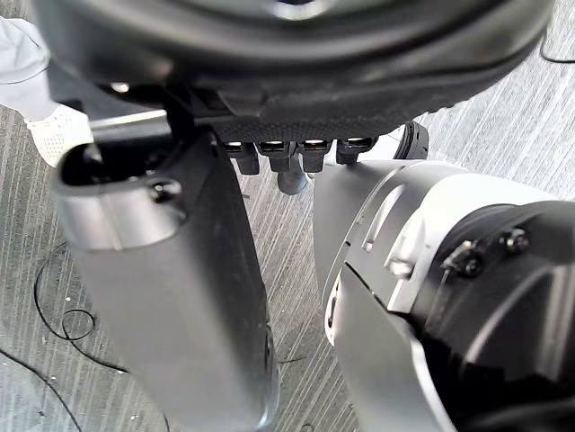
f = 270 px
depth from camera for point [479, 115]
580 millimeters

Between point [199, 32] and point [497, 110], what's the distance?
730 millimeters

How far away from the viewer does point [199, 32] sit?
39 millimeters

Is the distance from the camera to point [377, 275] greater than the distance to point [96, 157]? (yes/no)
Yes

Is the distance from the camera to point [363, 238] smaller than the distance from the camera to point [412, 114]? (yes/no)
No

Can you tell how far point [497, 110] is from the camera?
575 millimeters

